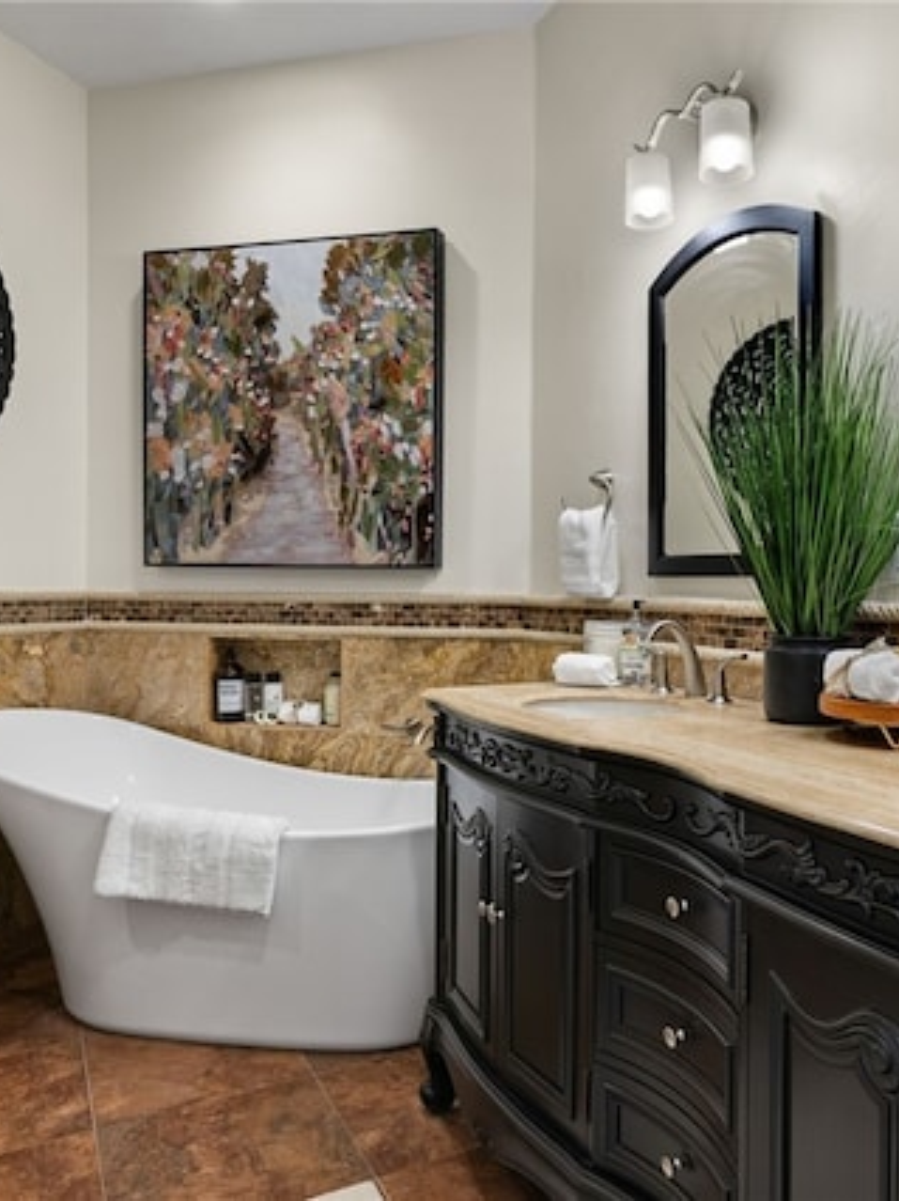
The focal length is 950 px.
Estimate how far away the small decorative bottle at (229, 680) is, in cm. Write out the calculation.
Edge pixels: (230, 647), (229, 722)
Actual size: about 23.5 cm
Size in pixels = sqrt((230 - 229)^2 + (722 - 647)^2) = 75 px
Distance = focal length * actual size / size in pixels = 950 * 23.5 / 75 = 297.7 cm
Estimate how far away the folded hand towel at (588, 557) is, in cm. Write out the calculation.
Edge pixels: (594, 505), (598, 599)
Actual size: about 23.9 cm
Size in pixels = sqrt((598 - 594)^2 + (599 - 505)^2) = 94 px
Distance = focal length * actual size / size in pixels = 950 * 23.9 / 94 = 241.5 cm
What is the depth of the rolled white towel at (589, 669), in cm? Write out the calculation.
Edge pixels: (550, 668), (617, 670)
Actual size: about 15.3 cm
Size in pixels = sqrt((617 - 550)^2 + (670 - 668)^2) = 67 px
Distance = focal length * actual size / size in pixels = 950 * 15.3 / 67 = 216.9 cm
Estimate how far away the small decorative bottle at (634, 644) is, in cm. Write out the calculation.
Edge pixels: (634, 599), (634, 687)
Actual size: about 20.0 cm
Size in pixels = 687 - 599 = 88 px
Distance = focal length * actual size / size in pixels = 950 * 20.0 / 88 = 215.9 cm
